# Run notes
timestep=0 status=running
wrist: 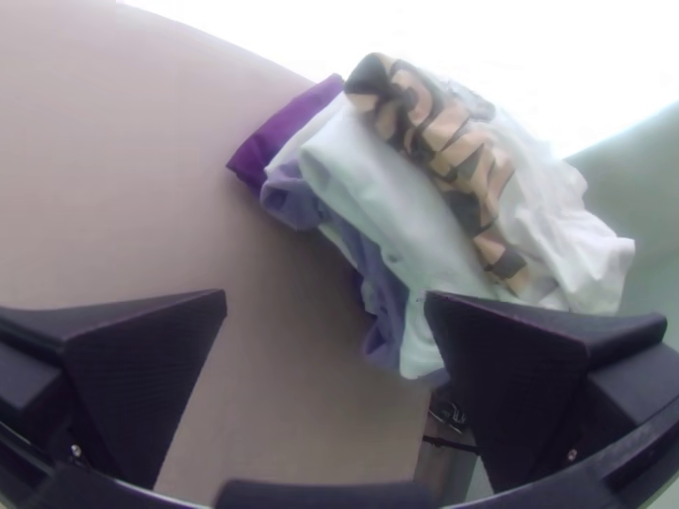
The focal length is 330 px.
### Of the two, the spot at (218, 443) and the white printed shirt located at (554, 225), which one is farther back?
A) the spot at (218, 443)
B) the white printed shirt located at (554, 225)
A

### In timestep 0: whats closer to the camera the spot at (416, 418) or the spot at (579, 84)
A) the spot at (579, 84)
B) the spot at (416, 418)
B

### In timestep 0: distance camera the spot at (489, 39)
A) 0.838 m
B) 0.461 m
B

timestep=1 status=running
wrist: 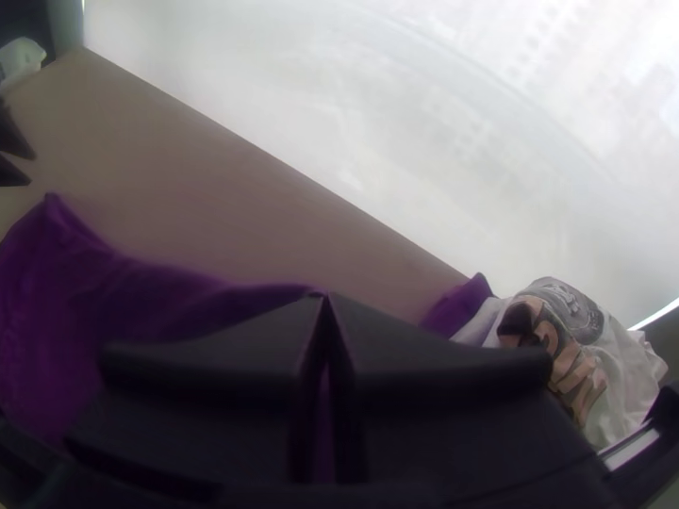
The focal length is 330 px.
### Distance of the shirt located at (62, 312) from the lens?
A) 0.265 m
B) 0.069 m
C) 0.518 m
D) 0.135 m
A

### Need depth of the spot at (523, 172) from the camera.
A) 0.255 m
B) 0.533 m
B

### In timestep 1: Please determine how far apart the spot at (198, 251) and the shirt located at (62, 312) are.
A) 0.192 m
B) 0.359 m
A

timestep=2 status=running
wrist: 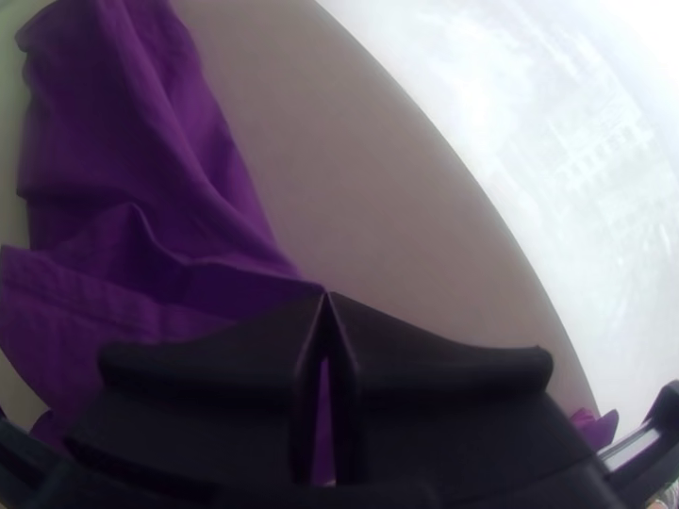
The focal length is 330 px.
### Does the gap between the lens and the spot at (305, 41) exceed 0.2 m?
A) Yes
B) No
A

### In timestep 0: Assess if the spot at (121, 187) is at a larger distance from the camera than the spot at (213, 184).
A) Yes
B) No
B

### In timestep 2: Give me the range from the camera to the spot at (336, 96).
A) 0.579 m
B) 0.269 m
B

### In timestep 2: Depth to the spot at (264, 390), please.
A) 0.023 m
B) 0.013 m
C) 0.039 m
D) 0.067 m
C

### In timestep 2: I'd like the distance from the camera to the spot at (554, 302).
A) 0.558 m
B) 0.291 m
B

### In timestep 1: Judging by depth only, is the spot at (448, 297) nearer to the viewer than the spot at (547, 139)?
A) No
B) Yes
B

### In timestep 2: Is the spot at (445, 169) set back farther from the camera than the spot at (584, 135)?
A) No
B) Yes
A

